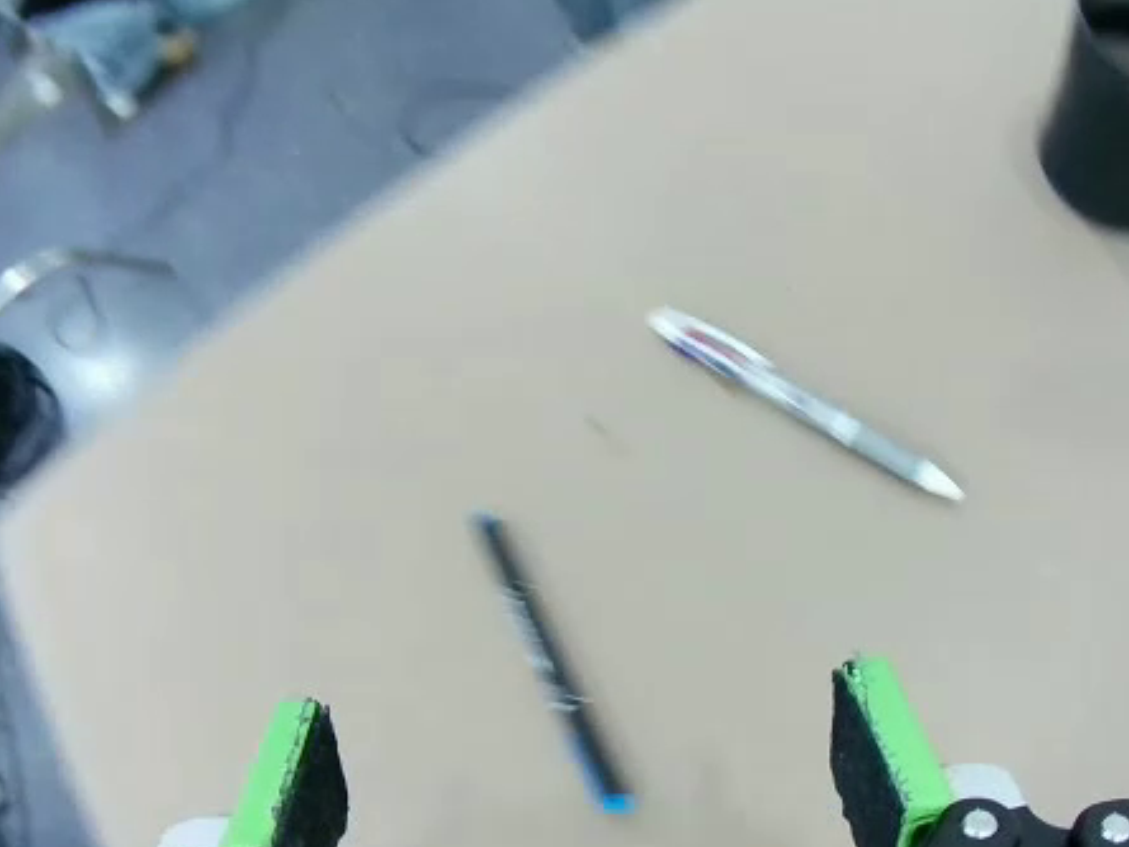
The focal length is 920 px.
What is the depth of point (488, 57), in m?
1.638
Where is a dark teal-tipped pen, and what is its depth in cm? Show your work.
Position in the image: (549, 658)
Edges: (480, 516), (620, 812)
Apparent size = √((620 − 480)² + (812 − 516)²) = 327 px
True size ≈ 13.5 cm
Depth = focal length × true size / apparent size = 920 × 13.5 / 327 = 38.0 cm
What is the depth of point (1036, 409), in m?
0.345
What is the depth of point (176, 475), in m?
0.443
